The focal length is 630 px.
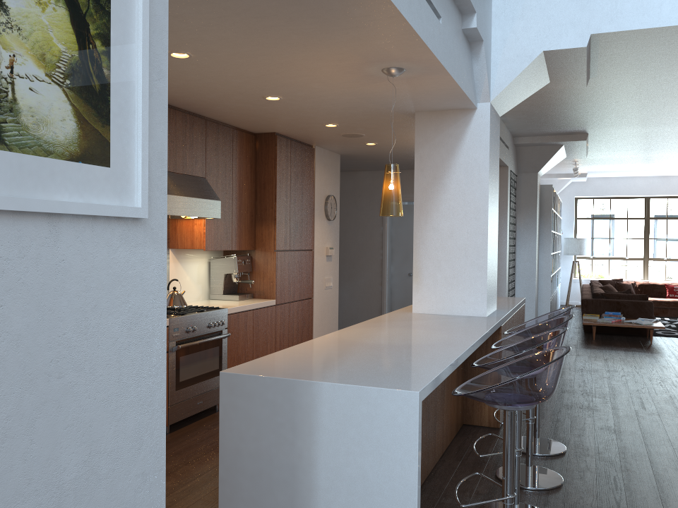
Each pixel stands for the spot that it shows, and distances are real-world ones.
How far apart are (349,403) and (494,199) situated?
315 cm

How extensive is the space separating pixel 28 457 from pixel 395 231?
9210mm

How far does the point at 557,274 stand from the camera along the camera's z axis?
1332cm

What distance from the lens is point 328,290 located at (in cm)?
737

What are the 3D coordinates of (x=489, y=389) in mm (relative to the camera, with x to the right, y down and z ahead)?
(588, 528, 2441)

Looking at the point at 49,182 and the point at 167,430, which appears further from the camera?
the point at 167,430

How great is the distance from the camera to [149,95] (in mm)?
1249

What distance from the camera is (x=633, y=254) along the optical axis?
14.5 m

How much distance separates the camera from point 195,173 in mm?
5240

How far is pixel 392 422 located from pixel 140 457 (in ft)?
4.56

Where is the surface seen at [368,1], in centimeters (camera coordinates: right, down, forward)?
(13, -111, 277)

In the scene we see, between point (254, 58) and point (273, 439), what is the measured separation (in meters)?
2.17

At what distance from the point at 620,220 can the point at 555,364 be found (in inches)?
532

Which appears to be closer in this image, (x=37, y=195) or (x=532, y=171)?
(x=37, y=195)

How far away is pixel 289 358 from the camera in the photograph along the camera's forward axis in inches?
122

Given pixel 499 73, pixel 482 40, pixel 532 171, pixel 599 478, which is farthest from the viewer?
pixel 532 171

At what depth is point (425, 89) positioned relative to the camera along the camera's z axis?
4.33 m

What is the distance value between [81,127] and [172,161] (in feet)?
13.2

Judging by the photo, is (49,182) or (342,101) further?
(342,101)

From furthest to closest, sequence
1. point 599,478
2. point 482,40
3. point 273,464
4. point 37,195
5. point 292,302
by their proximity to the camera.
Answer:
point 292,302, point 482,40, point 599,478, point 273,464, point 37,195

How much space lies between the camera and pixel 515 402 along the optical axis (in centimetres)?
246

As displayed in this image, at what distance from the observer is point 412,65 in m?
3.75

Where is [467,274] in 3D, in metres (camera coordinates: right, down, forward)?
(1.02, 0.16, 4.97)
